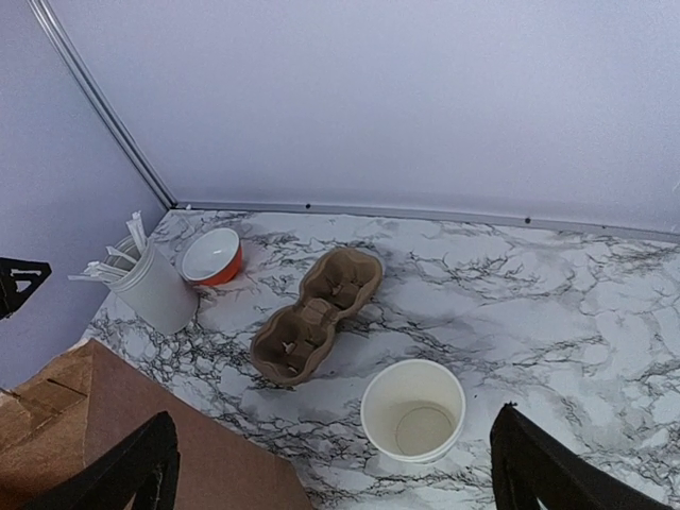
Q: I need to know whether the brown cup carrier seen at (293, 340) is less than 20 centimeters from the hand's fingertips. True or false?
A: False
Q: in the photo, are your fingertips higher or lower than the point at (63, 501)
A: The fingertips are higher in the photo.
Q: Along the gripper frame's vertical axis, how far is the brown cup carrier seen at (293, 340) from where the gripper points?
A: Go 24 centimeters down.
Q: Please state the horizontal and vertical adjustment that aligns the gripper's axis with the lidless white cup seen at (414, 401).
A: Move 9 centimeters right and 21 centimeters down.
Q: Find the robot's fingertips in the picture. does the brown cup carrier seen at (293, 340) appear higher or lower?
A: The brown cup carrier seen at (293, 340) is higher in the picture.
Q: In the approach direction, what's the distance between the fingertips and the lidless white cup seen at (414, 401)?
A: 19 centimeters forward.
